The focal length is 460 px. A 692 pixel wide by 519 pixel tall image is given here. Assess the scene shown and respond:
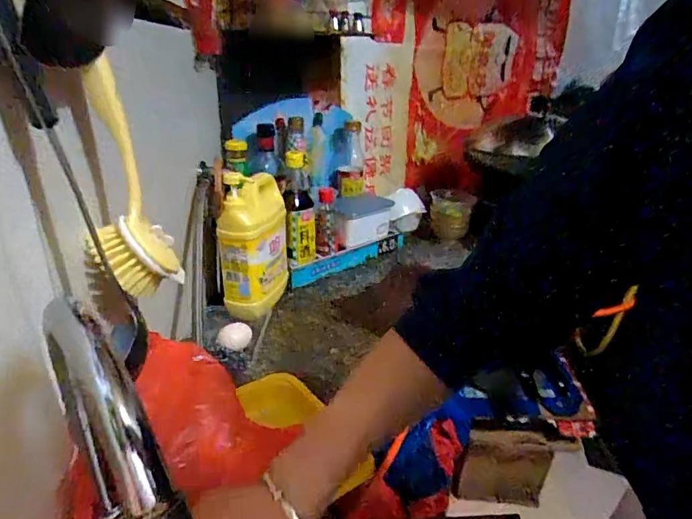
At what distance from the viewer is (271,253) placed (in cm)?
76.5

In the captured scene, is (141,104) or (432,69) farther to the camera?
(432,69)

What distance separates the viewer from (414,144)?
128.0 cm

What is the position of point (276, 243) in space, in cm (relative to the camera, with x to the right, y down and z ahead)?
(-11.5, -2.6, 77.4)

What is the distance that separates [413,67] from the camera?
1.156 metres

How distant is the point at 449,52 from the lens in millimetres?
1239

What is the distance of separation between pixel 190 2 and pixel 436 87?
0.746 meters

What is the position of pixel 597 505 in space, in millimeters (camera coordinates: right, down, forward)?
(454, 446, 840)

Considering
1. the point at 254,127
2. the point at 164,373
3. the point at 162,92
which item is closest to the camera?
the point at 164,373

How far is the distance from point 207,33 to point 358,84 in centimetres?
40.9

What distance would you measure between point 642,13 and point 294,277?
5.814 feet

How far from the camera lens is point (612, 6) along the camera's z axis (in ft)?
5.461

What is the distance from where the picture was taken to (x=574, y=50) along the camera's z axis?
1.633 metres

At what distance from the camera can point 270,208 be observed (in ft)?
2.518

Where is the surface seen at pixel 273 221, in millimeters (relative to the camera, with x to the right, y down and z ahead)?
(-119, -62, 760)

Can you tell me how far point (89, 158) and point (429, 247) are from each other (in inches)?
31.65

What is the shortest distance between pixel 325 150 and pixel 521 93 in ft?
2.784

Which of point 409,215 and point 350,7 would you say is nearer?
point 350,7

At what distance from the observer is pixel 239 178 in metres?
0.673

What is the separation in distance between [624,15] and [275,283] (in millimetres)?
1748

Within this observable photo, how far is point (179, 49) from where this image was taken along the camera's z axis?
0.722 m

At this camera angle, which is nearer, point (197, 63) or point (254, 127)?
point (197, 63)

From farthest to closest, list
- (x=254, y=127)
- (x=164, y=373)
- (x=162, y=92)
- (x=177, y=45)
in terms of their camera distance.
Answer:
(x=254, y=127), (x=162, y=92), (x=177, y=45), (x=164, y=373)
